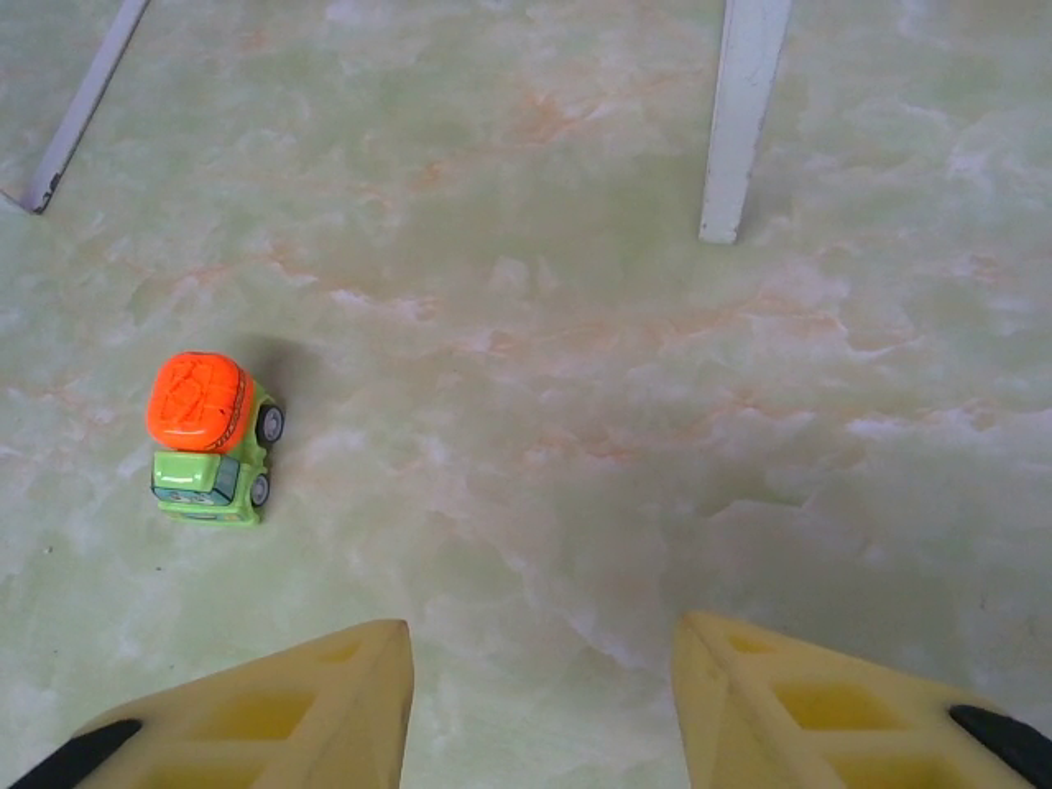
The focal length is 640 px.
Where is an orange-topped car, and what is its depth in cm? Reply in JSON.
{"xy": [217, 423], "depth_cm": 18.4}
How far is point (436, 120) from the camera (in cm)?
25.4
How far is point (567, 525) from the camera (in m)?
0.191
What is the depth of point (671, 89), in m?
0.242
